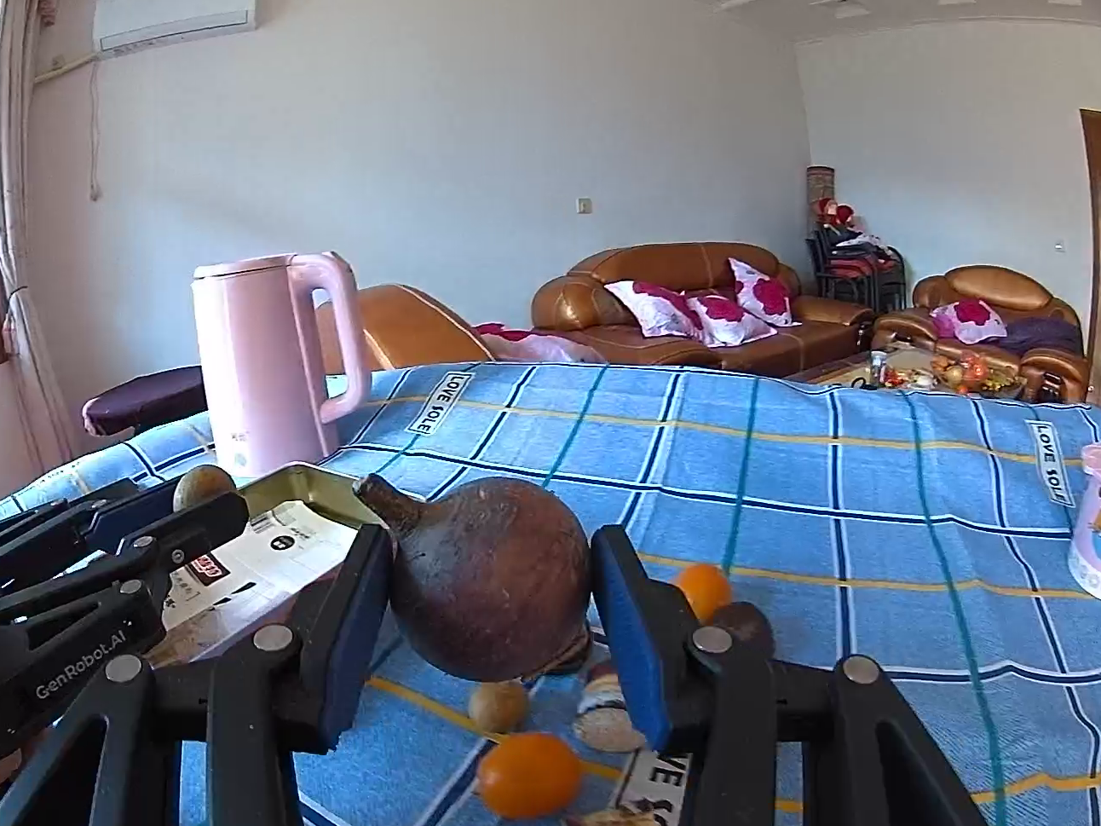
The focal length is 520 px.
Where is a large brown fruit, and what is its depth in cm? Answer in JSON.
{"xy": [492, 562], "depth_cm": 10.2}
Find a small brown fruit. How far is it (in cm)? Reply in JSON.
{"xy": [498, 708], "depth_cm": 19.6}
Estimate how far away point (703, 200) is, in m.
3.119
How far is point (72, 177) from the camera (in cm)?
164.2
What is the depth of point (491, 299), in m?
2.665
